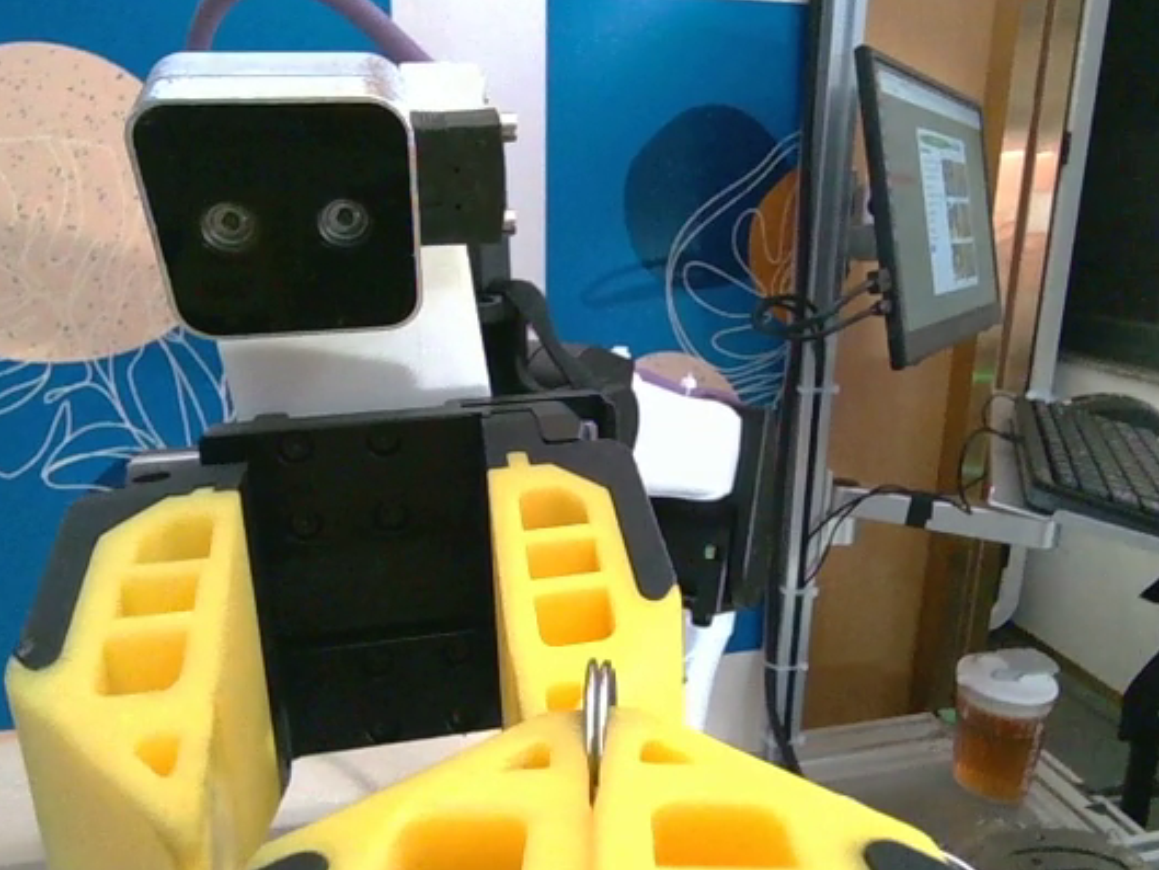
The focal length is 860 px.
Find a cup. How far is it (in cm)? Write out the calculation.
Position in the image: (1006, 689)
Endpoints: (1001, 800), (1009, 649)
Span in pixels = √((1009 - 1001)² + (800 - 649)²) = 151 px
True span ≈ 15.1 cm
Distance = focal length · true span / span in pixels = 860 · 15.1 / 151 = 86.0 cm
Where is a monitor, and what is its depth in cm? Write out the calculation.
Position in the image: (923, 134)
Endpoints: (917, 74), (946, 346)
Span in pixels = √((946 - 917)² + (346 - 74)²) = 274 px
True span ≈ 22.0 cm
Distance = focal length · true span / span in pixels = 860 · 22.0 / 274 = 69.1 cm
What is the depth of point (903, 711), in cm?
122.9
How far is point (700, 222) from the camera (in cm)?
76.9
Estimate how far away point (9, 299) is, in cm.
65.4
